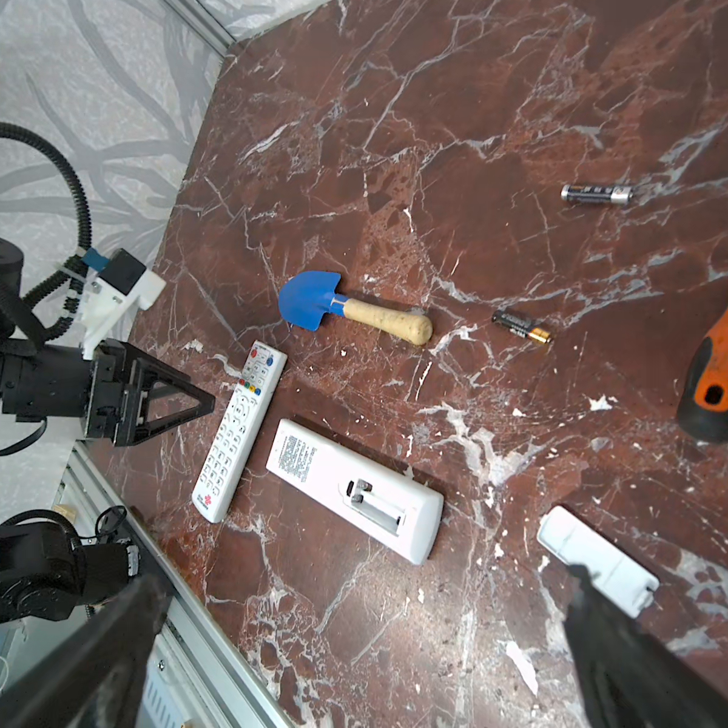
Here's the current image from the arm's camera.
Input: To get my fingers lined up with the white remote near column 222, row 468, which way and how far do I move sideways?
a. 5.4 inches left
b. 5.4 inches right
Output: a
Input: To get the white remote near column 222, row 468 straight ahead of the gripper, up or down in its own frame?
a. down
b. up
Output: a
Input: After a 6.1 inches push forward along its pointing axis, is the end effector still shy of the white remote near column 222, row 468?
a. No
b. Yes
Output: b
